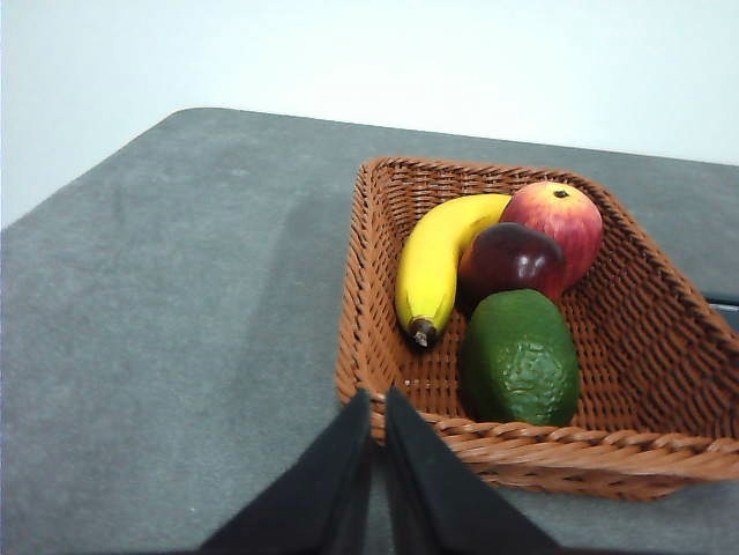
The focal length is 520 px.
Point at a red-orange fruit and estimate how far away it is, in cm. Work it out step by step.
Pixel: (555, 219)
Opposite edges: (524, 186), (591, 263)
Span in the image = sqrt((591 - 524)**2 + (263 - 186)**2) = 102 px
Real span ~ 6.8 cm
Distance from the camera = focal length * real span / span in the image = 520 * 6.8 / 102 = 34.7 cm
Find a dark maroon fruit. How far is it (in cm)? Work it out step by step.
Pixel: (515, 257)
Opposite edges: (459, 273), (562, 253)
Span in the image = sqrt((562 - 459)**2 + (273 - 253)**2) = 105 px
Real span ~ 6.1 cm
Distance from the camera = focal length * real span / span in the image = 520 * 6.1 / 105 = 30.2 cm
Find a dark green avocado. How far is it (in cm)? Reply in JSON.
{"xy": [522, 360], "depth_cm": 23.9}
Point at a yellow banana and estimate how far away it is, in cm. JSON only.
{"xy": [433, 264], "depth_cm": 31.7}
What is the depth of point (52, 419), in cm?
25.3
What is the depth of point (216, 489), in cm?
23.1
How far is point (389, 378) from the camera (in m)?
0.264
